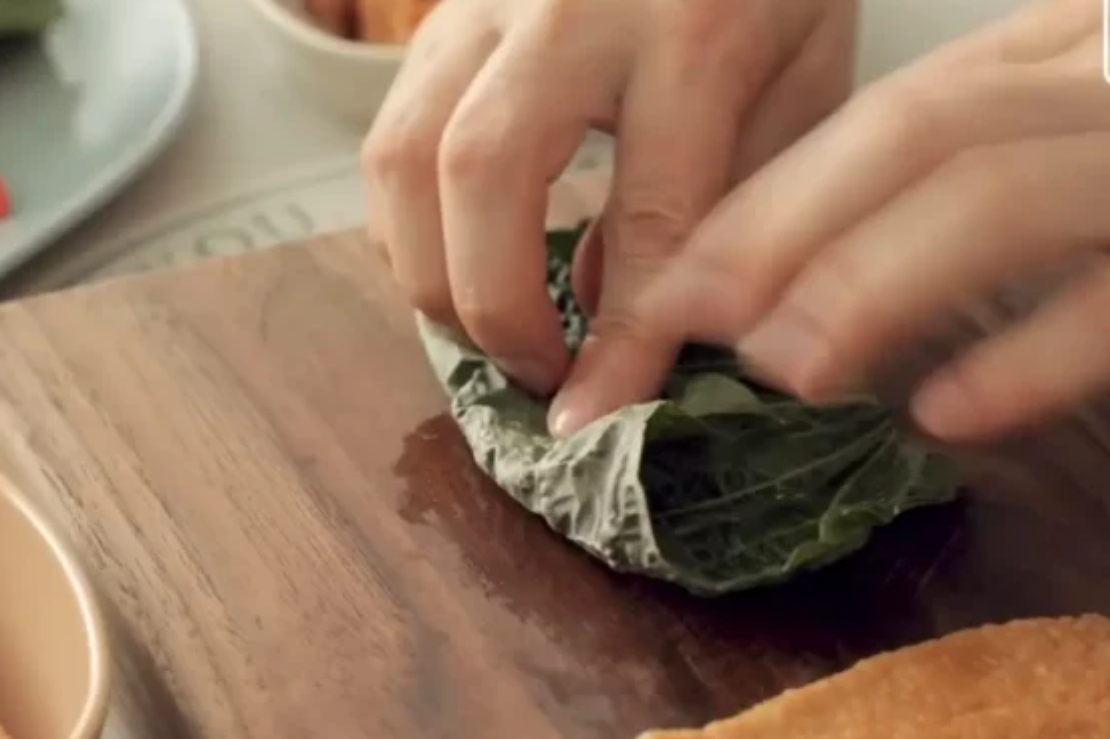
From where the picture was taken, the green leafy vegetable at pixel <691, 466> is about 56.9 centimeters away.
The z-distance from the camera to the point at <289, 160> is 73.5 centimeters.
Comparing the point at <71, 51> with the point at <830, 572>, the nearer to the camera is the point at <830, 572>.
